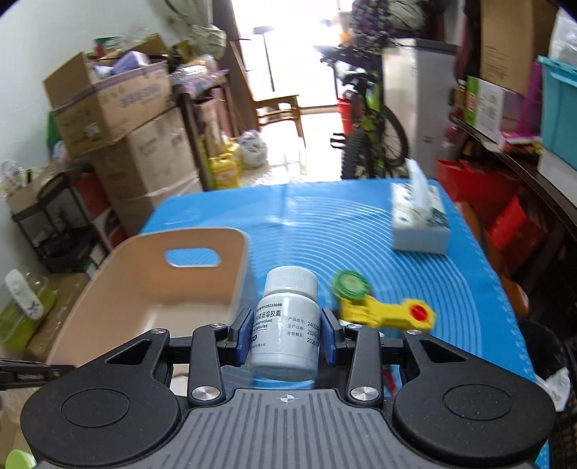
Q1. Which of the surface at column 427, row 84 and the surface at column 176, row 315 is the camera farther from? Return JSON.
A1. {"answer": "surface at column 427, row 84"}

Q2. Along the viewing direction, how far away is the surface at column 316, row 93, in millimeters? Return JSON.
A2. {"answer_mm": 2736}

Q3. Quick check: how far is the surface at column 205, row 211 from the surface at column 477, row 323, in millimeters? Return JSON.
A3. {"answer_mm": 549}

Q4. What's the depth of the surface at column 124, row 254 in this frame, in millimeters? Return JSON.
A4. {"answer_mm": 322}

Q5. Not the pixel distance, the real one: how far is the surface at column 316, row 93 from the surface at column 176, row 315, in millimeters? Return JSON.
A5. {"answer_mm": 3115}

